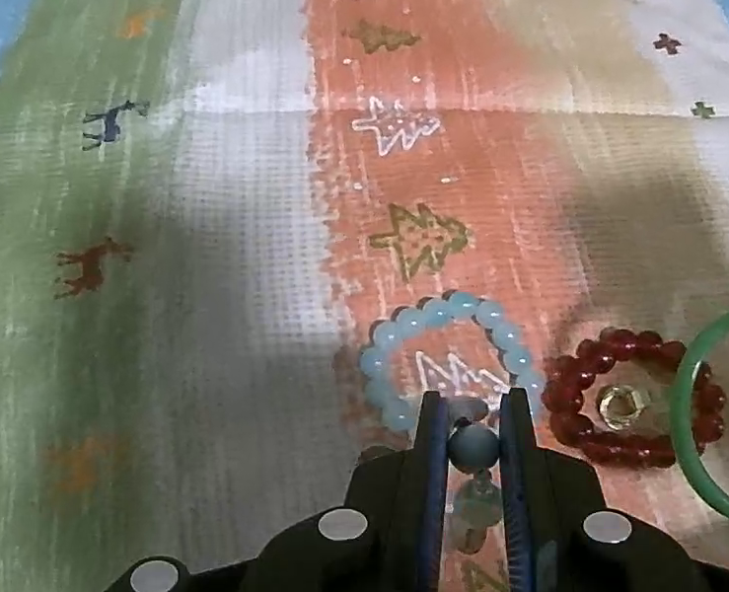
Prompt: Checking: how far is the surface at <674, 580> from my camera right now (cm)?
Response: 6.0 cm

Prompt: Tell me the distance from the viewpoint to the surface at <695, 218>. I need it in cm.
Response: 27.8 cm

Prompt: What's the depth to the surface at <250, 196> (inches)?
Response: 10.4 in

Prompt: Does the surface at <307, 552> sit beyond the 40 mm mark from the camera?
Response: yes

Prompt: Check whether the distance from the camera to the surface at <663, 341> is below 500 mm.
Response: yes

